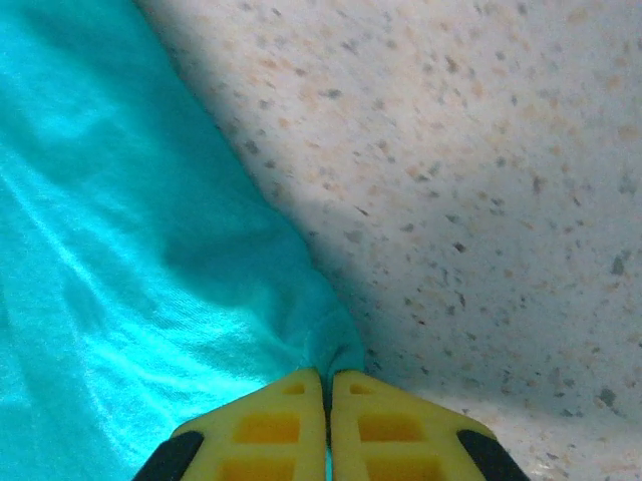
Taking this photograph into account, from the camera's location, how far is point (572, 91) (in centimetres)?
8.8

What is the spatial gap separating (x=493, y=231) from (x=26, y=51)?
15.0 cm

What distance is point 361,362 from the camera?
0.103m

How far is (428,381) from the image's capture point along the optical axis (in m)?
0.105

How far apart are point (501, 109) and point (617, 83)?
0.024m

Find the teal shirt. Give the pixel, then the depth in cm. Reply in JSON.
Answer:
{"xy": [121, 251], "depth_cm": 11.8}

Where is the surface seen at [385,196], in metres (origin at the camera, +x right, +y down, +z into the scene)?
(0.017, -0.013, 0.104)

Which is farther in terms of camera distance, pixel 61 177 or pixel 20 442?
pixel 20 442

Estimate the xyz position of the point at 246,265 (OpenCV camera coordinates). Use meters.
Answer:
(-0.021, 0.006, 0.110)

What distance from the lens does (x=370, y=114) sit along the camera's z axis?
10.3 cm

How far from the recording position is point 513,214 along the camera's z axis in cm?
9.5

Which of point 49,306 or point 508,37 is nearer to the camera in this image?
point 508,37

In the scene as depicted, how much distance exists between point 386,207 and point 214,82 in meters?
0.064

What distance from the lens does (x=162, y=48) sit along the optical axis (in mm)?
120

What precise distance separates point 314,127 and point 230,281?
4.9 centimetres

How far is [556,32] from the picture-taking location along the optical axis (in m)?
0.088

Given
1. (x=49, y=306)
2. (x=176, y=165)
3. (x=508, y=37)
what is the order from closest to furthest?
(x=508, y=37) < (x=176, y=165) < (x=49, y=306)

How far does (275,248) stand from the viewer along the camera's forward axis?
0.362 ft
